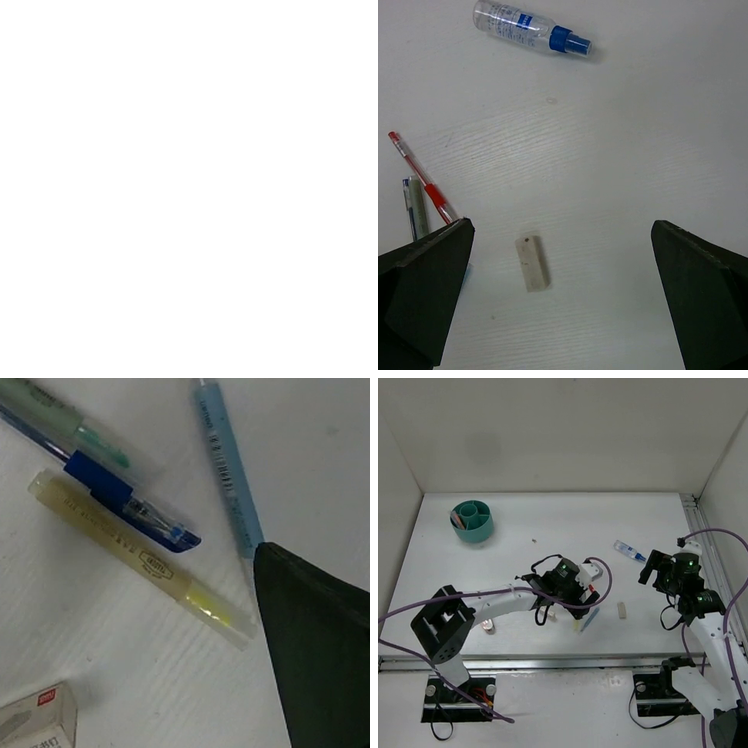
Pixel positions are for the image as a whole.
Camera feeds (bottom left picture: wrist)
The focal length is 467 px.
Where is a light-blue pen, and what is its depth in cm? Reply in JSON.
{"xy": [228, 465], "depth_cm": 19.8}
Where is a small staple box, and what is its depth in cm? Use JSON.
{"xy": [9, 733], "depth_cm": 19.2}
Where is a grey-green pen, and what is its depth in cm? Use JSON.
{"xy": [9, 387], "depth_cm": 18.5}
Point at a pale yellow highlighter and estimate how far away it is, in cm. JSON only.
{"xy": [141, 560], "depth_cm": 20.3}
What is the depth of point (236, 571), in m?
0.210
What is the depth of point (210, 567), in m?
0.209
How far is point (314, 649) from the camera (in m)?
0.100
